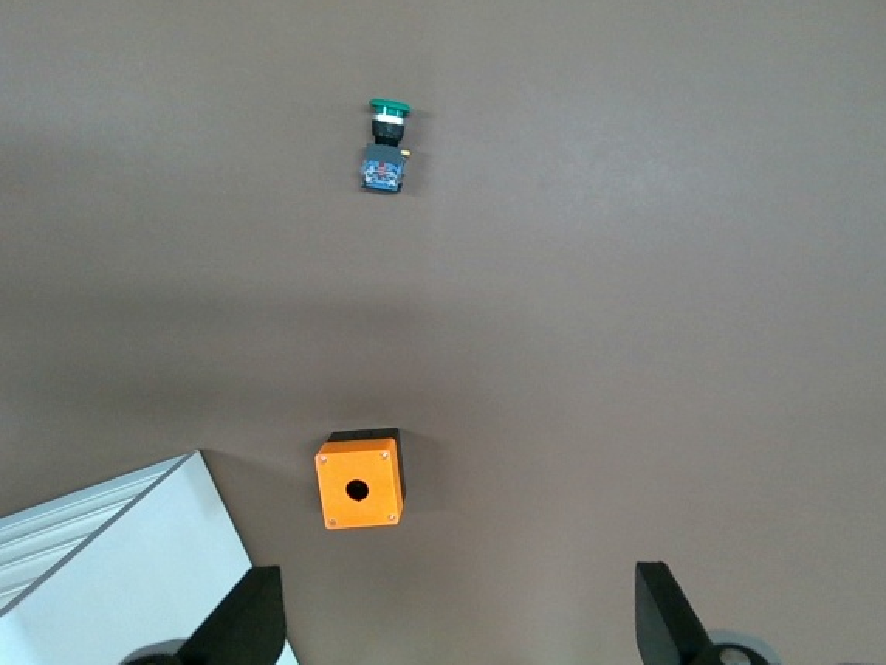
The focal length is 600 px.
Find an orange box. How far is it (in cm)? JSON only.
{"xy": [360, 462], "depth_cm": 56.9}
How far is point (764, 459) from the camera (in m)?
0.645
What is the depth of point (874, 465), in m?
0.649
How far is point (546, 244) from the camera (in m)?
0.590
